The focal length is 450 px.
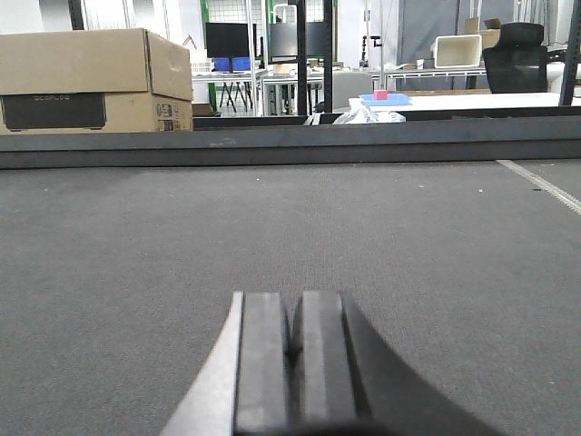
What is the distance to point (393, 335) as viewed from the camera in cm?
38.5

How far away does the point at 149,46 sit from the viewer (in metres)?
0.95

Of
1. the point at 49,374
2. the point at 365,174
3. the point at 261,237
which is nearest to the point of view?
the point at 49,374

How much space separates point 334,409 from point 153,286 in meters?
0.44

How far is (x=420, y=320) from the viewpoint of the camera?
0.41m

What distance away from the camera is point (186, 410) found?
0.257 ft

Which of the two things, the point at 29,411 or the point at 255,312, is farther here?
the point at 29,411

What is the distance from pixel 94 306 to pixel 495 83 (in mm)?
2665

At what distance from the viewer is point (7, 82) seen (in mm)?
991

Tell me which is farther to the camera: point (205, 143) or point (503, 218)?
point (205, 143)

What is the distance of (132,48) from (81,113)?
0.19m

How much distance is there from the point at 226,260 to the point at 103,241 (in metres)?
0.19

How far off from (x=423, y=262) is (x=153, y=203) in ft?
1.51

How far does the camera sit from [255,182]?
0.85m

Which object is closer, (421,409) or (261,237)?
(421,409)

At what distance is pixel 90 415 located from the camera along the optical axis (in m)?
0.31

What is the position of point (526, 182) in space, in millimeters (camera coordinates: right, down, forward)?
(401, -36, 767)

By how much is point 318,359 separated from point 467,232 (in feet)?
1.79

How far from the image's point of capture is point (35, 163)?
3.347 feet

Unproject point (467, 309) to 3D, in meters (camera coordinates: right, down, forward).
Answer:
(0.163, 0.097, 0.417)

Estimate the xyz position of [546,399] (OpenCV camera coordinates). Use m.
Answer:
(0.175, 0.134, 0.310)

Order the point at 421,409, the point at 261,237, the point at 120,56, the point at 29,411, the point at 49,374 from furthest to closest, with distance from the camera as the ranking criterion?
the point at 120,56, the point at 261,237, the point at 49,374, the point at 29,411, the point at 421,409

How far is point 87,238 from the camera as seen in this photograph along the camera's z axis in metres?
0.62
